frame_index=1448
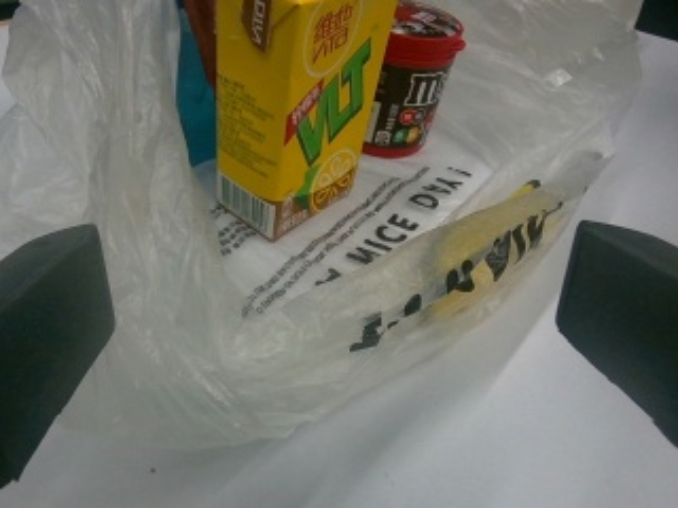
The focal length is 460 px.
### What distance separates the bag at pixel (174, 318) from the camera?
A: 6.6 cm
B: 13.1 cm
B

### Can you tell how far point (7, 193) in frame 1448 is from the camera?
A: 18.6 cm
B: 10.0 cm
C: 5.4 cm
A

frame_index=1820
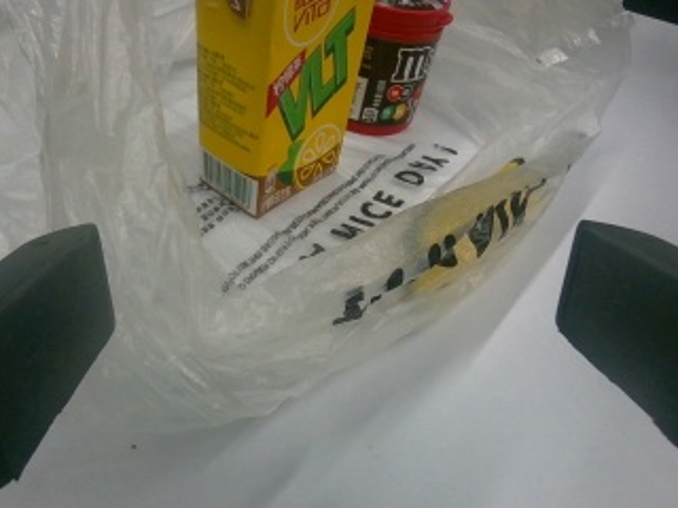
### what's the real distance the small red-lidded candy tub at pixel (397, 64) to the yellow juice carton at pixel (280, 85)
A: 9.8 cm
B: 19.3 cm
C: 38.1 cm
A

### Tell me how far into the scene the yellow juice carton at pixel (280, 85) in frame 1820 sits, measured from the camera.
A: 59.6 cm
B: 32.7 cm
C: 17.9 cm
C

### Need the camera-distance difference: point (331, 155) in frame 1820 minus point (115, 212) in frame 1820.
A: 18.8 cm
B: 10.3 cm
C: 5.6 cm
B

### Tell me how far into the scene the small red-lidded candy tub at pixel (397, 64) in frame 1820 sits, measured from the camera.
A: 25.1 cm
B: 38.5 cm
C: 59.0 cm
A

